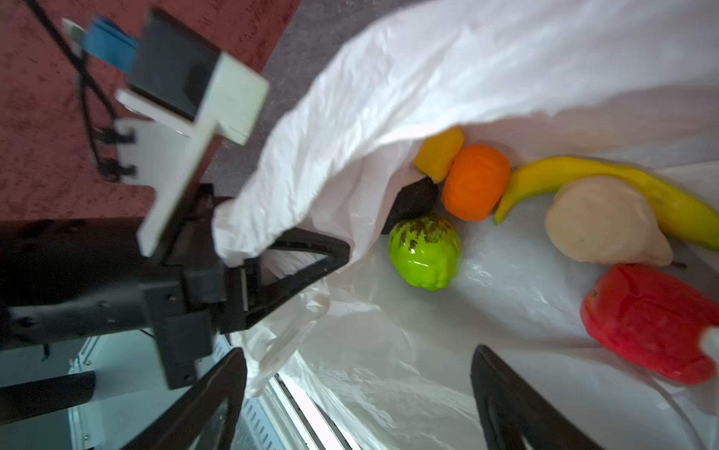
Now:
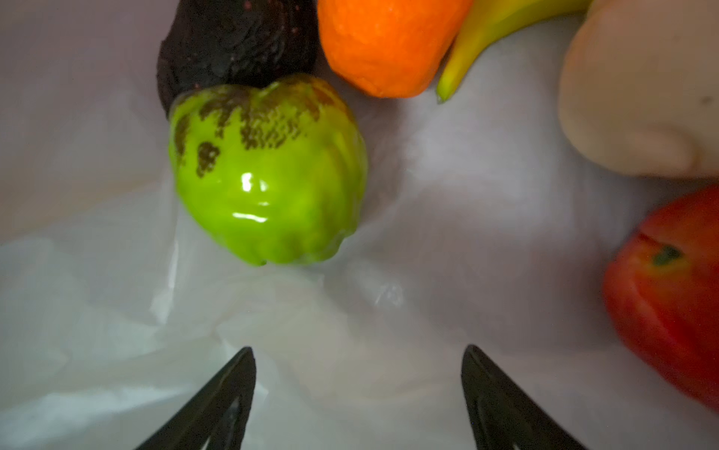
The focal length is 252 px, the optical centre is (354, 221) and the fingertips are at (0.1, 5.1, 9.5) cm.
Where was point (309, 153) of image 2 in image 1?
[445, 245]
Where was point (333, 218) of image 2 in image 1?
[451, 268]
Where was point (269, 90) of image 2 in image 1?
[430, 224]
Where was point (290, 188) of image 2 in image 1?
[438, 256]
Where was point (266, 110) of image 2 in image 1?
[431, 231]
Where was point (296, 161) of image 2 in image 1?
[440, 247]
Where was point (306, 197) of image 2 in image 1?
[444, 259]
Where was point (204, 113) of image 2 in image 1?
[411, 230]
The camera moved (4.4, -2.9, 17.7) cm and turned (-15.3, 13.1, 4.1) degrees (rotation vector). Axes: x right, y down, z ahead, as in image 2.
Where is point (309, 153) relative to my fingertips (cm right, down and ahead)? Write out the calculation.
Same point in image 1: (445, 245)
Lens distortion: small
Without the rotation = (445, 245) rotated by (15.3, -13.1, -4.1) degrees = (383, 173)
Shift in x = 383 - 309 = 74 px
Pixels from centre = 383 - 354 = 29 px
Depth = (focal length * move right - pixels from centre * move ahead) / shift = (252 * 4.4 - 29 * 17.7) / 74 = (1108.8 - 513.3) / 74 = 595.5 / 74 = 8.0 cm
Right of the camera ≈ -1.4 cm
Down from the camera ≈ -2.0 cm
From the fingertips = (right, down, depth) - fingertips = (-1.4, -2.0, 8.0) - (0.1, 5.1, 9.5) = (-1.5, -7.1, -1.5) cm
Between the fingers? no
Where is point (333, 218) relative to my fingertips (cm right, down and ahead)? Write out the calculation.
Same point in image 1: (451, 268)
Lens distortion: small
Without the rotation = (451, 268) rotated by (15.3, -13.1, -4.1) degrees = (389, 195)
Shift in x = 389 - 333 = 56 px
Pixels from centre = 389 - 354 = 35 px
Depth = (focal length * move right - pixels from centre * move ahead) / shift = (252 * 4.4 - 35 * 17.7) / 56 = (1108.8 - 619.5) / 56 = 489.3 / 56 = 8.7 cm
Right of the camera = (x - centre x) * depth / focal length = (333 - 354) * 8.7 / 252 = -0.7 cm
Down from the camera = (y - centre y) * depth / focal length = (218 - 221) * 8.7 / 252 = -0.1 cm
From the fingertips = (right, down, depth) - fingertips = (-0.7, -0.1, 8.7) - (0.1, 5.1, 9.5) = (-0.8, -5.2, -0.8) cm
Between the fingers? no
